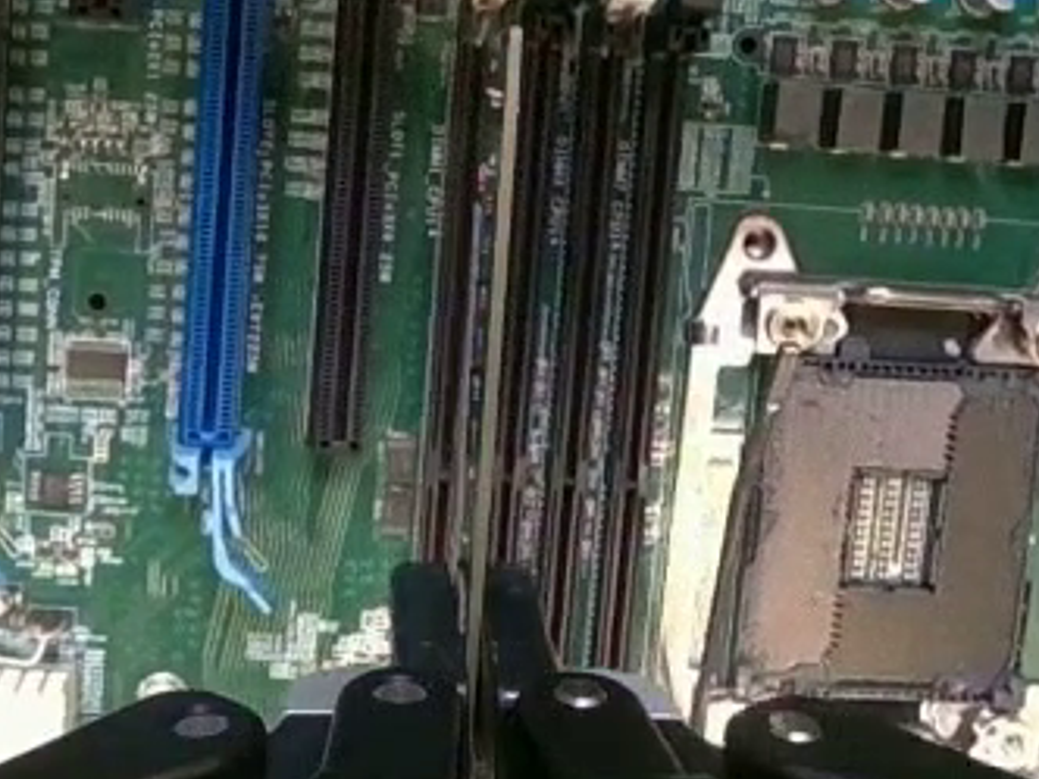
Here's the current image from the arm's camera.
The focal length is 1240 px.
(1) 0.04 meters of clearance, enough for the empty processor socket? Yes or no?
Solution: No.
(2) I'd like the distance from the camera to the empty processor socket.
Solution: Roughly 0.208 meters.
